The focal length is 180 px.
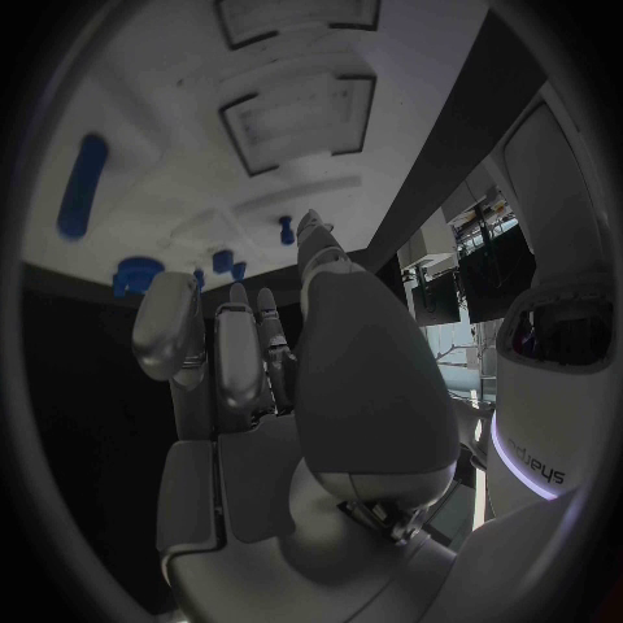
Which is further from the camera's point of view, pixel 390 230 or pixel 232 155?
pixel 390 230

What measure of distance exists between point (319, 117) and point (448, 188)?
19.3cm

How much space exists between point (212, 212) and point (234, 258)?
79 millimetres

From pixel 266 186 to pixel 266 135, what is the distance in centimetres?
5.6

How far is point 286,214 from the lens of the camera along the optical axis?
5.88 inches

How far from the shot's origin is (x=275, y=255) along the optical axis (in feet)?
0.750

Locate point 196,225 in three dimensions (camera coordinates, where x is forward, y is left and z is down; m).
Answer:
(0.129, 0.097, -0.060)

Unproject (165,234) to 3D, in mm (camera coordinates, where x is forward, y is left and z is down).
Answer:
(123, 129, -56)

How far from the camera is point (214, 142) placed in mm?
73

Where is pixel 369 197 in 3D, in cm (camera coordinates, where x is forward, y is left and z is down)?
(15.6, -6.3, -9.1)

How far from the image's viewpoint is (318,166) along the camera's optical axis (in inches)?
4.40

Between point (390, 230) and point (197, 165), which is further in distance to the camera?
point (390, 230)

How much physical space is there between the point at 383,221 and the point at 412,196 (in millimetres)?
53

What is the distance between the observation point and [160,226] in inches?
4.40

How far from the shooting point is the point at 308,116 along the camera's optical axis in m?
0.061

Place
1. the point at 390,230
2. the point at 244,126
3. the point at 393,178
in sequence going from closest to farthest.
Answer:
the point at 244,126, the point at 393,178, the point at 390,230

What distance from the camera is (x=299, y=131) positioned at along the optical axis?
0.223 feet

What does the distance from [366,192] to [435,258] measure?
1736mm

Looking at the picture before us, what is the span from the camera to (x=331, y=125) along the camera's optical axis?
67 millimetres

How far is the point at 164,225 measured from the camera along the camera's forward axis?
11.2cm

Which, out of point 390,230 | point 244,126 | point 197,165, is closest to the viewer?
point 244,126

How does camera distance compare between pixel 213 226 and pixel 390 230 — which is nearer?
pixel 213 226

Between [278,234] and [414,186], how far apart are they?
0.505 ft
